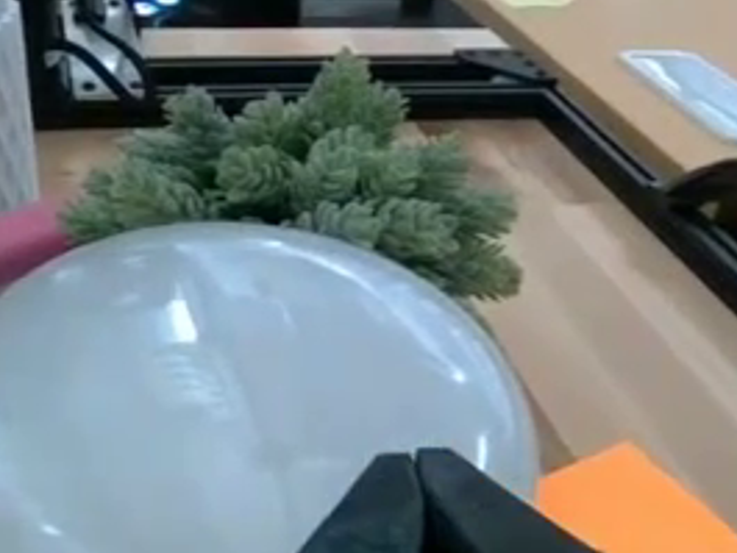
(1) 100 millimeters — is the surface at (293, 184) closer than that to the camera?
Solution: No
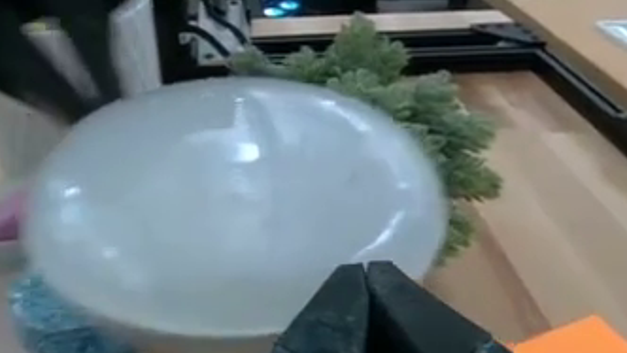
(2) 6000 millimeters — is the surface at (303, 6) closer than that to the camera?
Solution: Yes
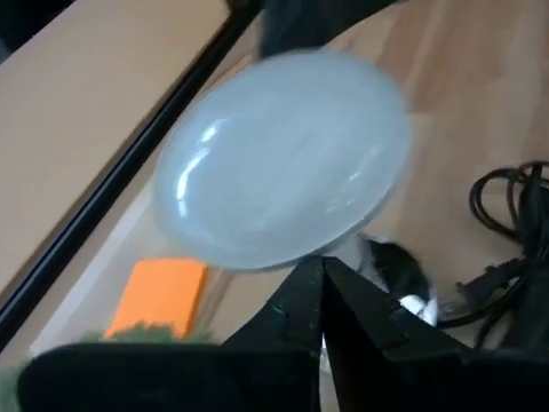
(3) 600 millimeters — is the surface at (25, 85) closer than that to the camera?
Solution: No
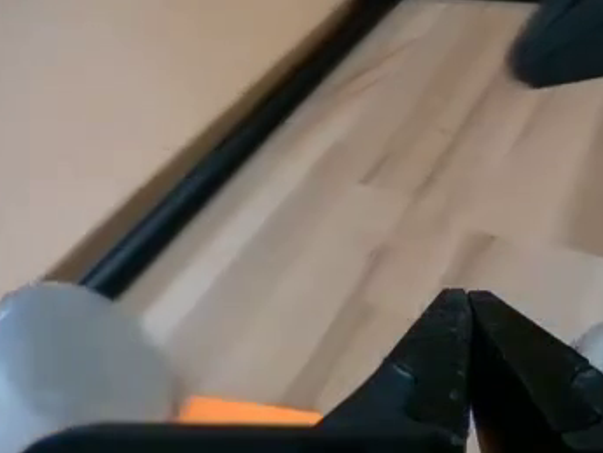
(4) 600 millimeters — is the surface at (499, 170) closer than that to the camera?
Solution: Yes
